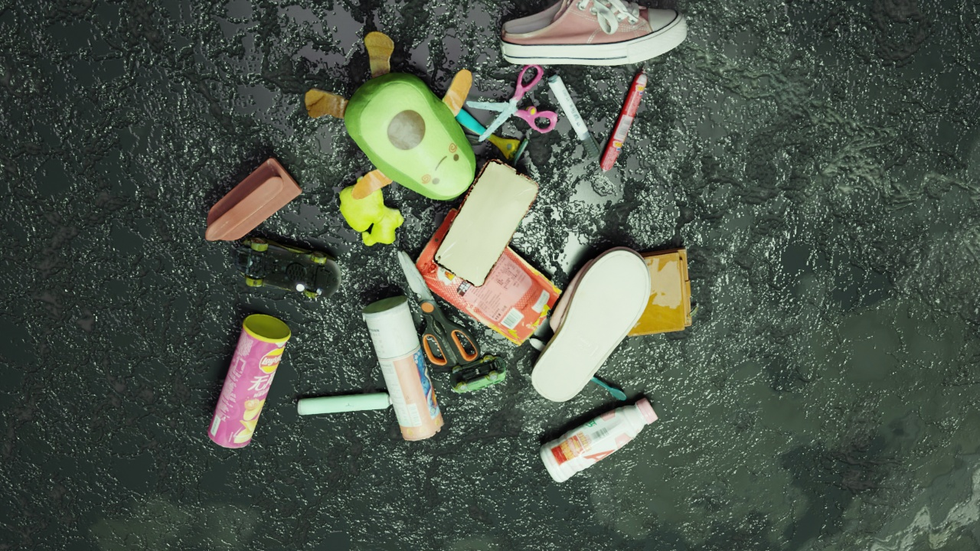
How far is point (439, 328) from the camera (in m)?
1.04
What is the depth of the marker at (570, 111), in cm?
97.9
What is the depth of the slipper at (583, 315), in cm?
107.4
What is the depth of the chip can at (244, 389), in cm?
109.3
